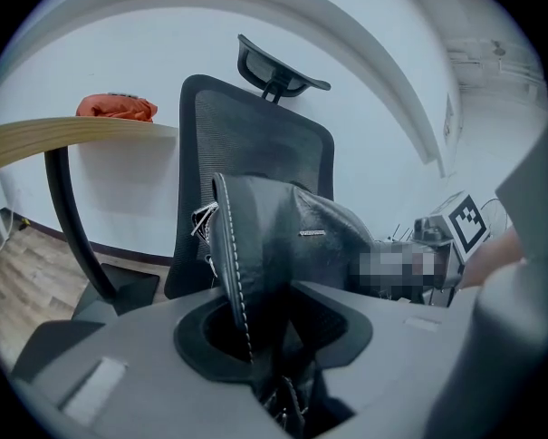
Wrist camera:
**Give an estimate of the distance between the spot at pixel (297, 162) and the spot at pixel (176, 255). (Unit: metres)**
Roughly 0.379m.

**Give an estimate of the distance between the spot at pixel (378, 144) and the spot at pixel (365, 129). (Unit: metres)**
Roughly 0.159m.

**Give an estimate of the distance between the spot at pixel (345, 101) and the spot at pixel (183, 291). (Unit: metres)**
Roughly 0.943m.

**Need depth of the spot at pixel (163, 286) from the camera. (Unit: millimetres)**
Close to 553mm.

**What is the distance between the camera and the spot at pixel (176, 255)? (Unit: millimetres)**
The camera is 197mm from the spot at pixel (176, 255).

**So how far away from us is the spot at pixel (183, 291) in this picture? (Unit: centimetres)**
Estimated at 21.7cm.

